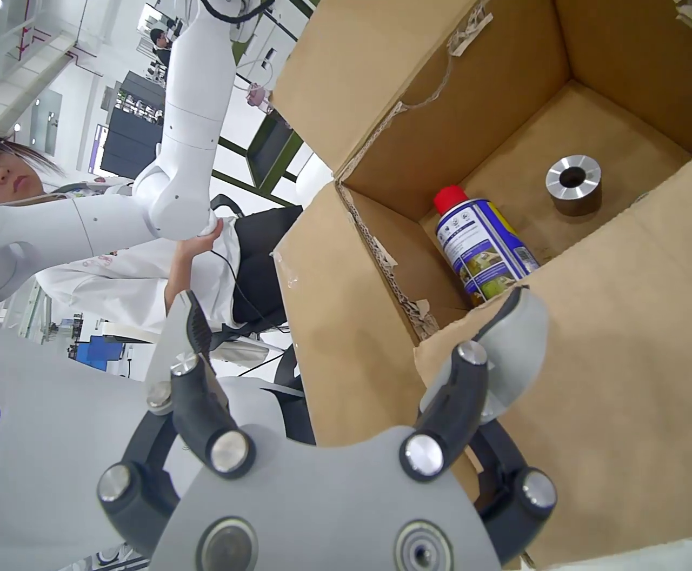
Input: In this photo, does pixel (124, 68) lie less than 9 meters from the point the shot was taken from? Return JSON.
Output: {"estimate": true}
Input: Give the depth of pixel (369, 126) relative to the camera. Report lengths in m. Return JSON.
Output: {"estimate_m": 0.230}
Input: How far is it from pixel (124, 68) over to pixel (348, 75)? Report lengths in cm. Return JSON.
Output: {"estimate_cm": 646.7}
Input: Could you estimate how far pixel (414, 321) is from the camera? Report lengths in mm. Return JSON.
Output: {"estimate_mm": 178}
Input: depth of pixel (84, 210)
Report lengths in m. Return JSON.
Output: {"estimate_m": 0.345}
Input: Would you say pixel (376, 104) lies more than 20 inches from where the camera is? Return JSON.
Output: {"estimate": false}
